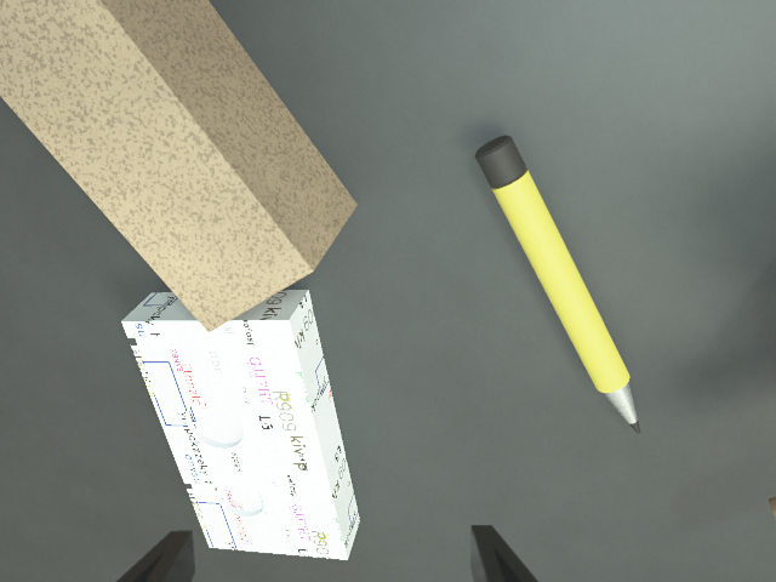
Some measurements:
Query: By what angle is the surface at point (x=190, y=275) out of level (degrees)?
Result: 0
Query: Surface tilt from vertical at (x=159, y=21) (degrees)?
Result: 0
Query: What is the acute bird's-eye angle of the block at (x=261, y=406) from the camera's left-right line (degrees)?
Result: 82
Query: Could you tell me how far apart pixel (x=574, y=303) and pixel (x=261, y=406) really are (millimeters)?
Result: 141
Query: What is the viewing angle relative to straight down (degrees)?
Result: 32
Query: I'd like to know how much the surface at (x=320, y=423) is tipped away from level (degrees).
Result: 89
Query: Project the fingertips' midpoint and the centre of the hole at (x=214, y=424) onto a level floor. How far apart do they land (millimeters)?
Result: 133
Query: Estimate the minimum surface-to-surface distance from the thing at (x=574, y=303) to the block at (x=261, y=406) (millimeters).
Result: 92
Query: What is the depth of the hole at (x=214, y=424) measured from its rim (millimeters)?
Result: 4
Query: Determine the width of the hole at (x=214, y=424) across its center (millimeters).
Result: 29
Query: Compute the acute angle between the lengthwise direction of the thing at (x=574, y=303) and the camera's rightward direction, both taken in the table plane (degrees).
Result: 59
